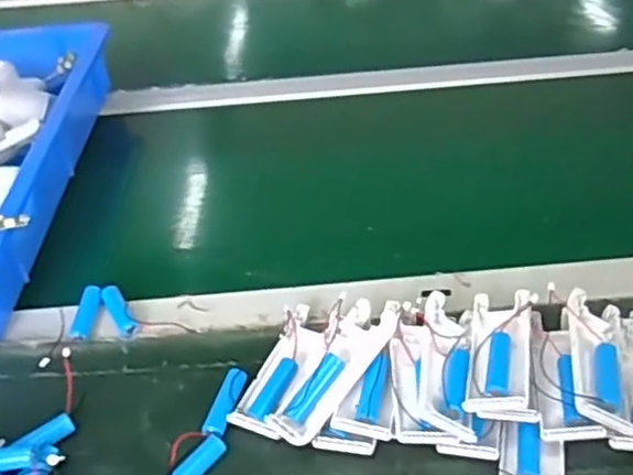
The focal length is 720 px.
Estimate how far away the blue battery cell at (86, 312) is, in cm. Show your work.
Edge pixels: (97, 286), (77, 339)
Physical size ≈ 4.4 cm
Size in the image = √((97 - 77)² + (339 - 286)²) = 57 px
Distance from the camera = focal length × physical size / size in the image = 720 × 4.4 / 57 = 55.6 cm
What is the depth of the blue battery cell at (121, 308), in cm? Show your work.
Edge pixels: (105, 286), (131, 336)
Physical size ≈ 4.4 cm
Size in the image = √((131 - 105)² + (336 - 286)²) = 56 px
Distance from the camera = focal length × physical size / size in the image = 720 × 4.4 / 56 = 56.6 cm
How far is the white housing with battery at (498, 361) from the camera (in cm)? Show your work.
Edge pixels: (484, 293), (479, 416)
Physical size ≈ 8.2 cm
Size in the image = √((484 - 479)² + (416 - 293)²) = 123 px
Distance from the camera = focal length × physical size / size in the image = 720 × 8.2 / 123 = 48.0 cm
